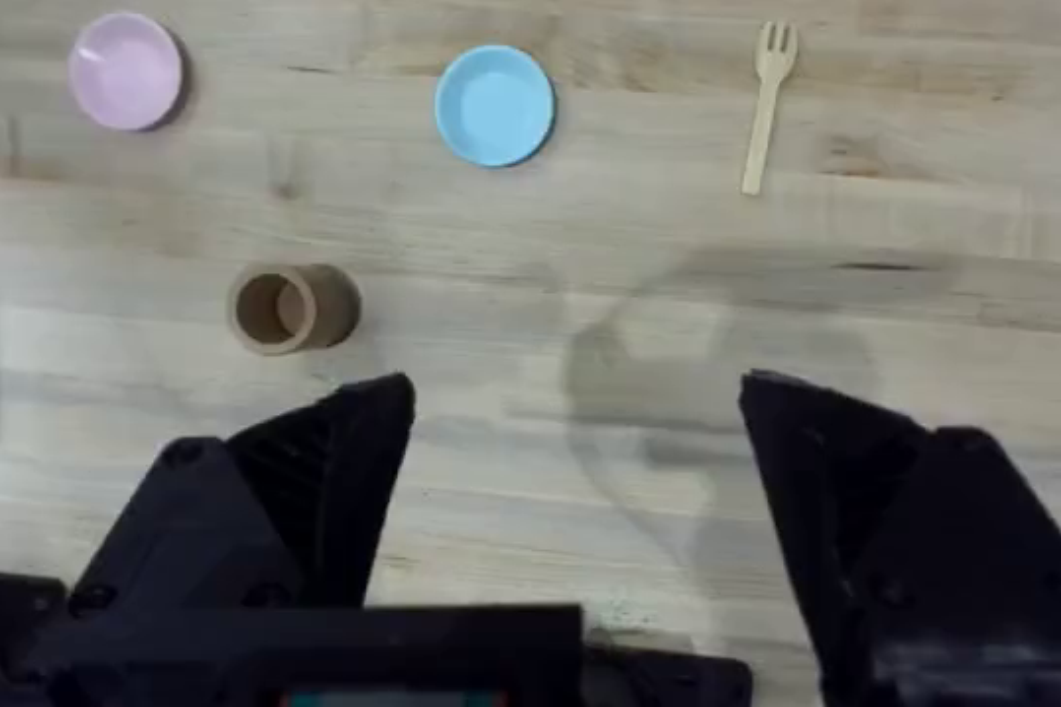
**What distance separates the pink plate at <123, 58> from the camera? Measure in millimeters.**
496mm.

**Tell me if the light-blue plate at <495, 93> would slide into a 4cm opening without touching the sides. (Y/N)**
N.

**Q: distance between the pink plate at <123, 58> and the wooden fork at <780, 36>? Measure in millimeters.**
446mm.

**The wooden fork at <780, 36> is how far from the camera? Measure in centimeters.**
47cm.

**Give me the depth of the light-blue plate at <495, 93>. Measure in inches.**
19in.

